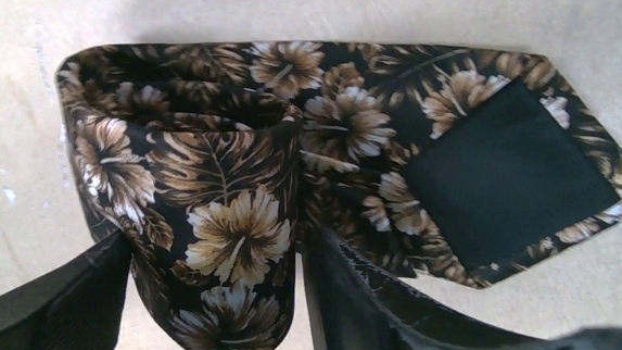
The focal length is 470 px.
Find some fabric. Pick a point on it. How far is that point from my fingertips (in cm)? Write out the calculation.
Where the fingertips would meet: at (225, 238), depth ≈ 14.8 cm
Fabric: at (248, 144), depth ≈ 11.2 cm
Forward = object depth - fingertip depth = 11.2 - 14.8 = -3.6 cm
Right of the fingertips ≈ 0.7 cm
Down from the fingertips ≈ -2.9 cm
Total distance = √(forward² + right² + down²) = √((-3.6)² + 0.7² + (-2.9)²) = 4.7 cm
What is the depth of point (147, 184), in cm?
11.7
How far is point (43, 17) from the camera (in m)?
0.191
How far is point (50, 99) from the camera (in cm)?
20.3
